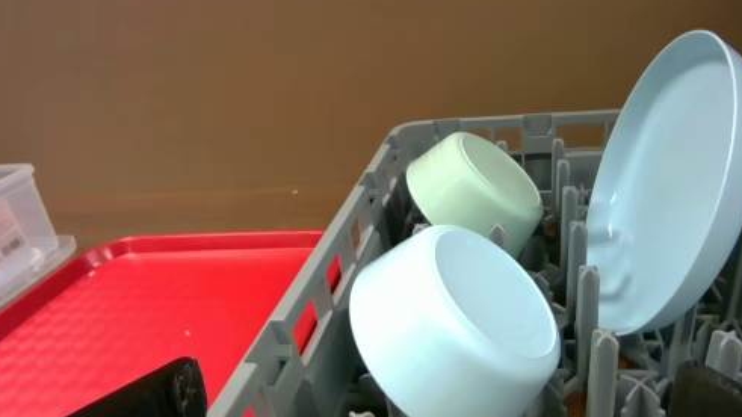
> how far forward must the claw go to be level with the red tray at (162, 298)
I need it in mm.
approx. 298 mm
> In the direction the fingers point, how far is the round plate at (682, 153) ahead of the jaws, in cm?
approx. 23.4 cm
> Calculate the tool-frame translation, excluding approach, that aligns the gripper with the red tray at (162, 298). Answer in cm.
left: 25.6 cm, then down: 19.4 cm
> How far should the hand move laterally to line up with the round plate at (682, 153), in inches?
right: 6.2 in
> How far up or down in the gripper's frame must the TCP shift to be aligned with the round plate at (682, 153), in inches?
down: 1.2 in
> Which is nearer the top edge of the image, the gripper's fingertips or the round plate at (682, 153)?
the round plate at (682, 153)
